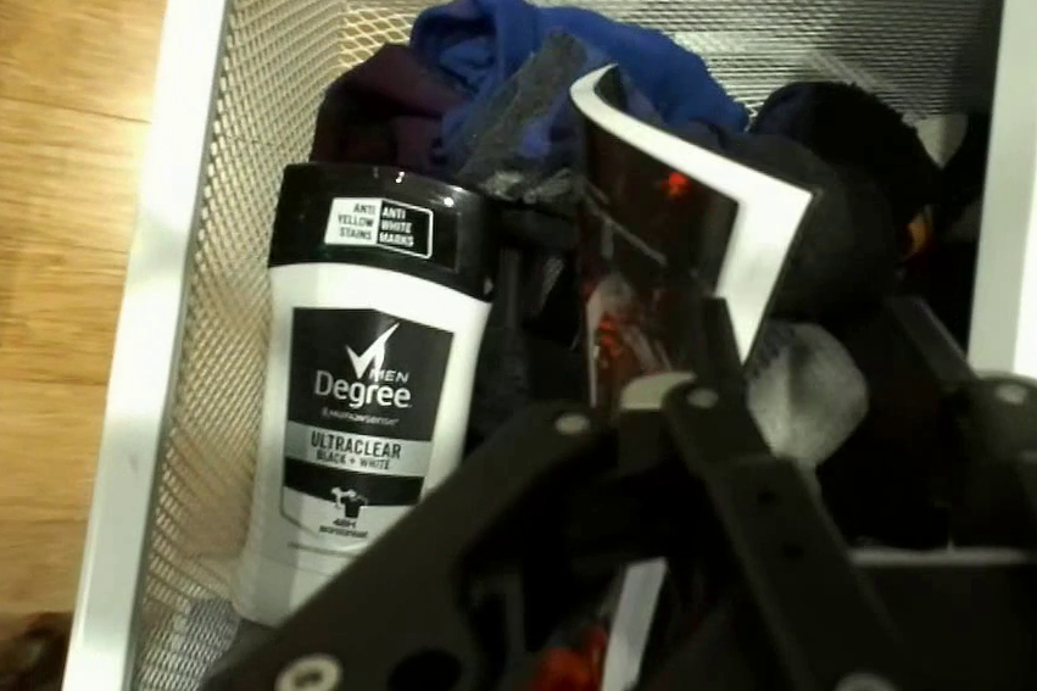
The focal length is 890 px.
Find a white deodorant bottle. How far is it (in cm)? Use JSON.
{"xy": [382, 248], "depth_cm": 26.0}
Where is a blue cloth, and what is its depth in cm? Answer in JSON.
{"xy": [479, 34], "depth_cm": 31.4}
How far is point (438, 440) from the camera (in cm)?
27.4
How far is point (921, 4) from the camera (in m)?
0.336
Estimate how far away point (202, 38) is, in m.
0.202
